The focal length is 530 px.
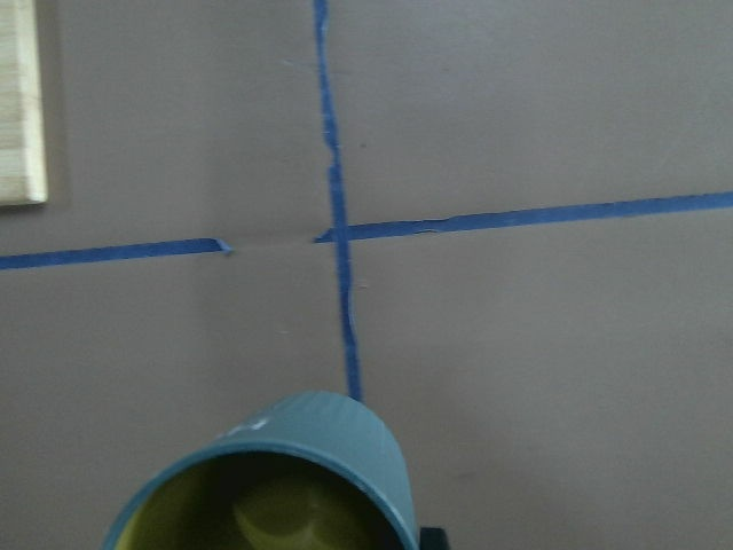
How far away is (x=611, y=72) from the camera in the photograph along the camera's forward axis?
0.342 meters

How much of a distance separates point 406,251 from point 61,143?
0.844 ft

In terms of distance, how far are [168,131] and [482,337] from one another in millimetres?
259

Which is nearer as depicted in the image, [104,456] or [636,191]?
[636,191]

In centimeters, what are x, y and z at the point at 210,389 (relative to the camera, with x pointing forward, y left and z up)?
(37.5, 11.2, -8.2)

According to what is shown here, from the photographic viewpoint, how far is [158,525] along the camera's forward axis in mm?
176

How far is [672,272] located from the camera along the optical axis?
343 millimetres

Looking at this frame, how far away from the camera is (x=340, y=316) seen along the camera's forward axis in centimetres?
36.4

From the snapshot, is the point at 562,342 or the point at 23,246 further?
the point at 23,246

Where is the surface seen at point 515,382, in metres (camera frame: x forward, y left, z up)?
(0.355, -0.099, -0.073)

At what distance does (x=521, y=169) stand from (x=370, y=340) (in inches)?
6.01

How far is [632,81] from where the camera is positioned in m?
0.341

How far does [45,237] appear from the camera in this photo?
1.250 ft

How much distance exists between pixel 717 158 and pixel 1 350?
0.512 meters

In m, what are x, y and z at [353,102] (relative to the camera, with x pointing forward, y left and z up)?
(0.357, 0.010, 0.115)

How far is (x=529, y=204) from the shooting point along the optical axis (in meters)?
0.350

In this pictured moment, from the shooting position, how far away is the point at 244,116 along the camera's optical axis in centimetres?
36.4

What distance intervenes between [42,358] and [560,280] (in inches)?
14.58

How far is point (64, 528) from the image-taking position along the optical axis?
0.390 meters

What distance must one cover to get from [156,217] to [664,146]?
344 millimetres

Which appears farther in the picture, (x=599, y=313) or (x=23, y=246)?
(x=23, y=246)
